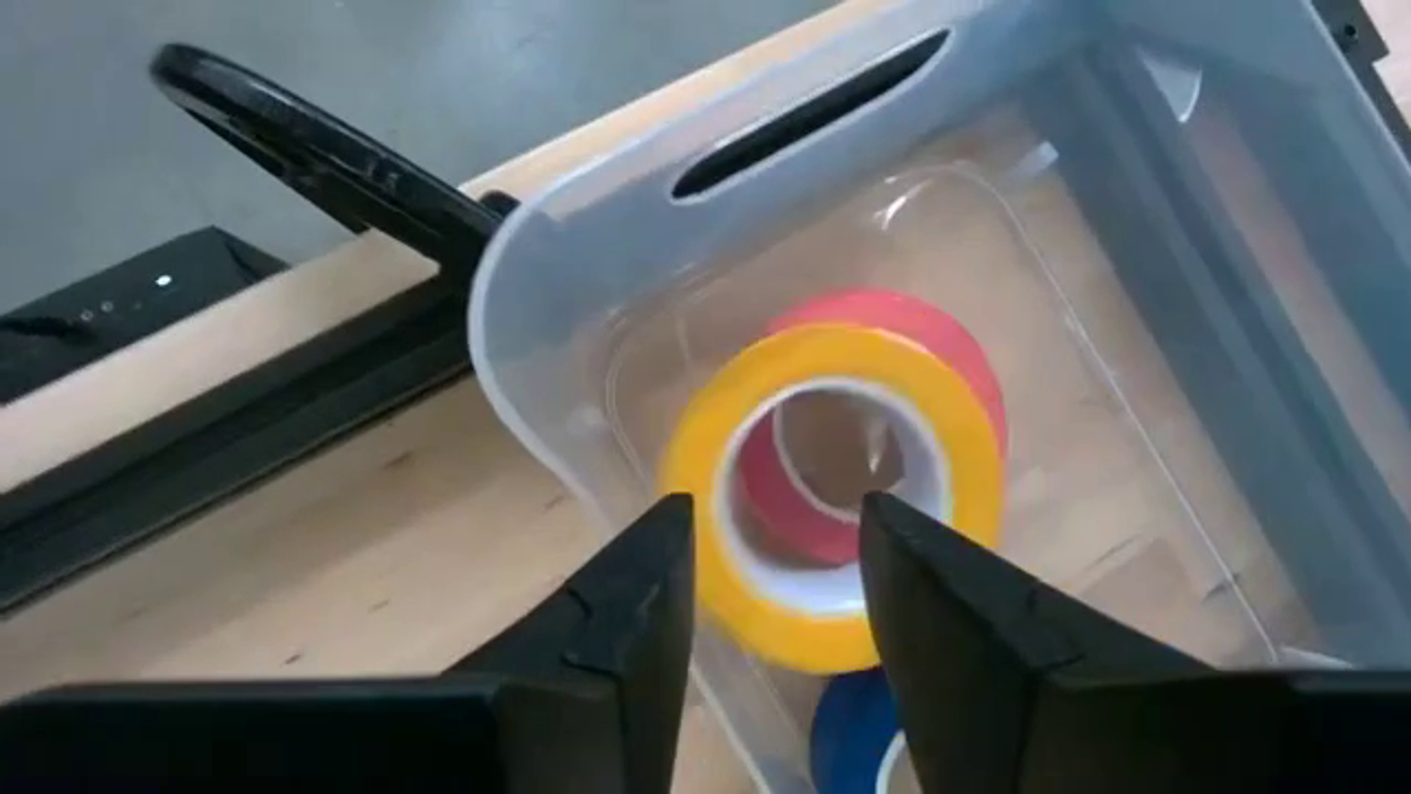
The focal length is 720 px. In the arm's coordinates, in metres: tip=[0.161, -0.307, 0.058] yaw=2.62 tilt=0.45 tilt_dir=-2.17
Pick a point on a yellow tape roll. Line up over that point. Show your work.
Yellow tape roll: at (785, 614)
Where the gripper would land: (771, 509)
Gap right in the image ≈ 0.002 m
Gap up in the image ≈ -0.017 m
Image right, in the arm's axes = (cos(yaw), sin(yaw)) = (cos(2.62), sin(2.62)) = (-0.867, 0.498)
Image up, in the arm's axes = (-sin(yaw), cos(yaw)) = (-0.498, -0.867)
Move = gap right * image right + gap up * image up = 0.002 * (-0.867, 0.498) + (-0.017) * (-0.498, -0.867) = (0.007, 0.016) m
Goal = tip + move = (0.161, -0.307) + (0.007, 0.016) = (0.168, -0.291) m
Length of the move = sqrt(0.007^2 + 0.016^2) = 0.017 m
Lined up to begin with (within 0.02 m)? 0.017 < 0.02, so yes
